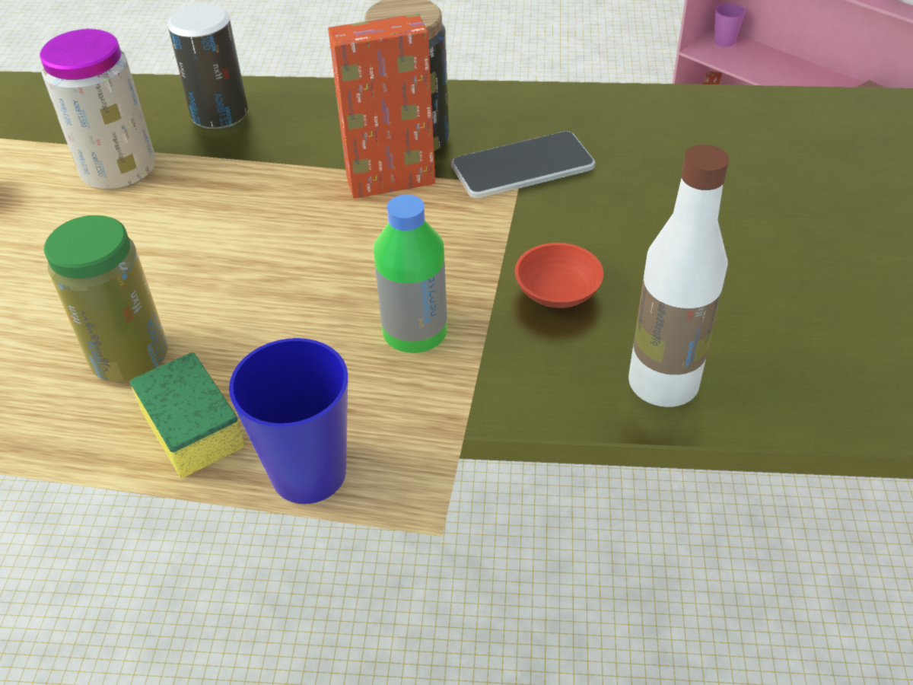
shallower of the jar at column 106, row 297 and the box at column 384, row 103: jar
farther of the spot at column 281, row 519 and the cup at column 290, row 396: spot at column 281, row 519
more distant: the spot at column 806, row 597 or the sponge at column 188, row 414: spot at column 806, row 597
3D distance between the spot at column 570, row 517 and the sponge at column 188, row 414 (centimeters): 113.1
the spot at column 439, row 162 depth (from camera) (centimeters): 107.4
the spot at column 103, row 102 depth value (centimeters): 97.6
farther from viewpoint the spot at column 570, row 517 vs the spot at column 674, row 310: spot at column 570, row 517
